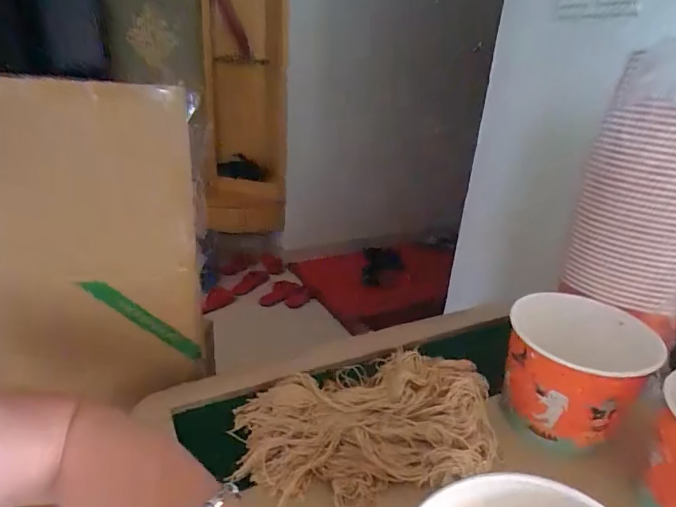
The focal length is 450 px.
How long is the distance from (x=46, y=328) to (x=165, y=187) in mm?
274

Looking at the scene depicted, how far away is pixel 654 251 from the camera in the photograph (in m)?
0.56

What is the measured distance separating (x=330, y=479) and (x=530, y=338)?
267 millimetres

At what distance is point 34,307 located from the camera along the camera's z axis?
23.66 inches

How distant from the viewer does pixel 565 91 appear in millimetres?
1012

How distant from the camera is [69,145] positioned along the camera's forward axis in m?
0.49

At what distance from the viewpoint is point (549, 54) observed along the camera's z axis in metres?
0.94

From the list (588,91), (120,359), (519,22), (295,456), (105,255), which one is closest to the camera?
(295,456)

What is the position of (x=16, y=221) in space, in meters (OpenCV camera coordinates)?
(-0.398, -0.040, 0.542)

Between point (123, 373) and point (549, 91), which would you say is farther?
point (549, 91)

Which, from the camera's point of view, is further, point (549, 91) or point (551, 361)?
point (549, 91)

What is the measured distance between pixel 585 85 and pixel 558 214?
11.42 inches

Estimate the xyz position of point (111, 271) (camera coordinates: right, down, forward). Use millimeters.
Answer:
(-307, 24, 596)

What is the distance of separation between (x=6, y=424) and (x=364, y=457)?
0.32 metres

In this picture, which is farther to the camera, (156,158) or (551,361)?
(156,158)

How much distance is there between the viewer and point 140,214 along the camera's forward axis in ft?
1.88

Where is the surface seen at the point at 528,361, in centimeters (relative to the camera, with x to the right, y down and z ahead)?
(21.3, 12.1, 50.5)

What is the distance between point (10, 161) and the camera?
19.60 inches

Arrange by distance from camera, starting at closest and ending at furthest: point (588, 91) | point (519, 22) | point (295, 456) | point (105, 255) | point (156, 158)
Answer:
point (295, 456) → point (156, 158) → point (105, 255) → point (519, 22) → point (588, 91)

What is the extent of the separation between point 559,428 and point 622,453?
66 mm

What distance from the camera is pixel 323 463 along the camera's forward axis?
1.522ft

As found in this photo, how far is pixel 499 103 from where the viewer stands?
107.7cm

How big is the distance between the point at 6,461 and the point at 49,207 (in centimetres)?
34.7
